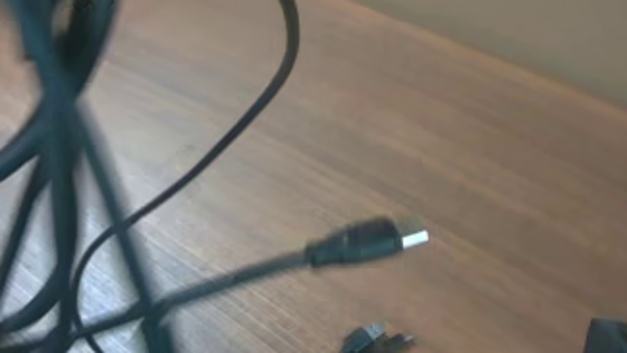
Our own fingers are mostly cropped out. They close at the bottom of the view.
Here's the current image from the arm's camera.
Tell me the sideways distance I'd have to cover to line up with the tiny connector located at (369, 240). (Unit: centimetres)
Something like 6.1 cm right.
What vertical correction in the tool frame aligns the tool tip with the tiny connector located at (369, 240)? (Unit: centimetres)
It's 23.7 cm down.
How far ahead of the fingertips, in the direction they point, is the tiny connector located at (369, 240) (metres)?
About 0.363 m, forward only.
